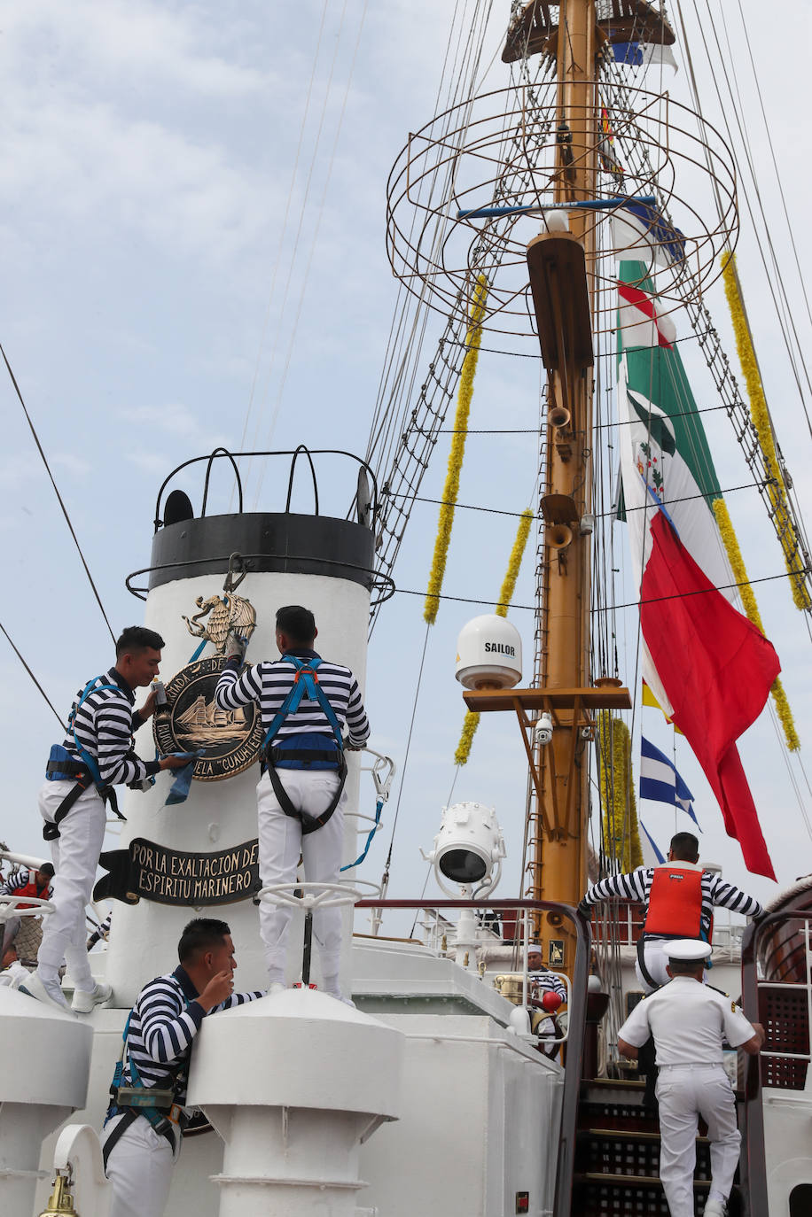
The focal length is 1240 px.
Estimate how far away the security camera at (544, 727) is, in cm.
1234.4
